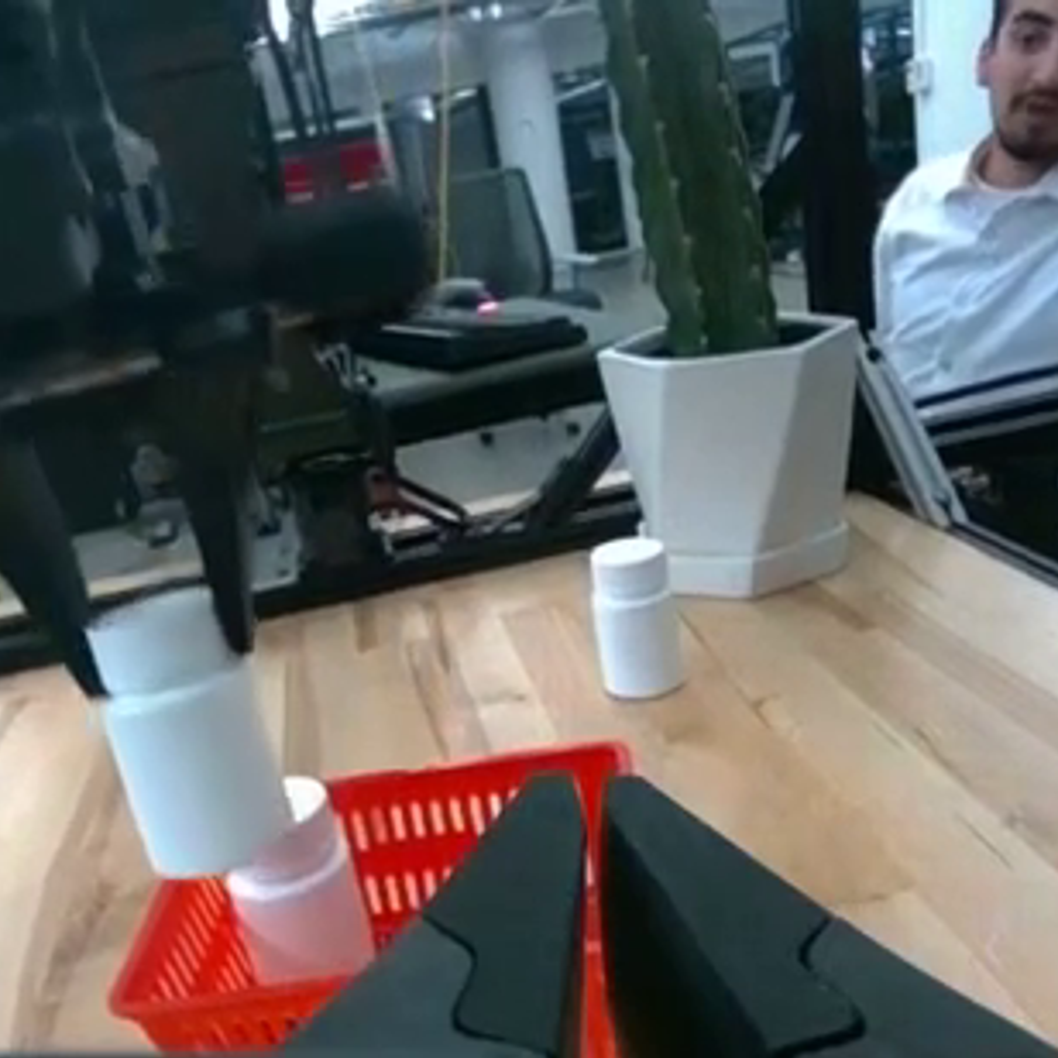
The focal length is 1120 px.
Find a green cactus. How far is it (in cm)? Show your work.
Location: (671, 91)
Endpoints: (637, 185), (747, 160)
Size in the image = √((747 − 637)² + (185 − 160)²) = 113 px
True size ≈ 6.0 cm
Distance = focal length × true size ÷ size in the image = 1120 × 6.0 ÷ 113 = 59.5 cm
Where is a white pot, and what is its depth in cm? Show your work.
Location: (733, 424)
Endpoints: (730, 357), (754, 597)
Size in the image = √((754 − 730)² + (597 − 357)²) = 241 px
True size ≈ 12.8 cm
Distance = focal length × true size ÷ size in the image = 1120 × 12.8 ÷ 241 = 59.5 cm
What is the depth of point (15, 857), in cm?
50.0
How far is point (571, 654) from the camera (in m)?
0.583
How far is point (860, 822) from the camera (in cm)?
41.2
